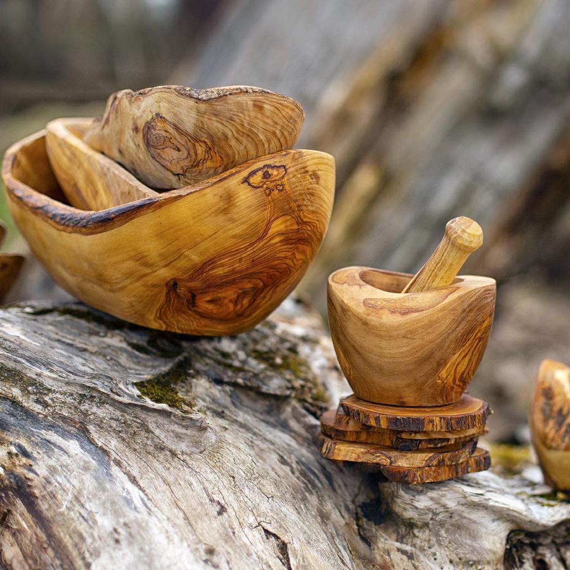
(1) how far away is the wooden pestle near (448, 255) from the spot at (208, 142)
No need to be exact.
Solution: That's roughly 18 cm.
(2) Work out how far the spot at (124, 356) is from the camera's viewpoint. No need to be exact.
Solution: The depth is 69 cm.
(3) Taking 30 cm as the threshold, is the wooden pestle beyond it from the camera? Reply YES or NO.
Solution: YES
(4) does the spot at (34, 174) sit closer to the lens than the spot at (208, 142) does
Reply YES or NO.
Solution: NO
